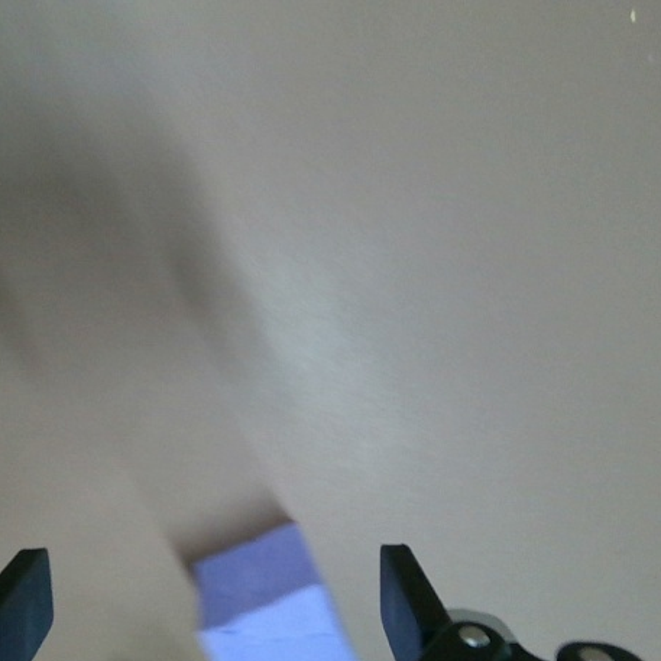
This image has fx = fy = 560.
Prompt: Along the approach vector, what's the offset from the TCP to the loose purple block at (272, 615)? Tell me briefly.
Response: Around 0.083 meters forward.

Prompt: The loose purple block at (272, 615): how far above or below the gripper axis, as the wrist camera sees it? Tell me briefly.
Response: Jog 0.072 meters down.

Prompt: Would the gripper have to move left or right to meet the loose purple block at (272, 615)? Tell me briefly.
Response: From what I can see, right.

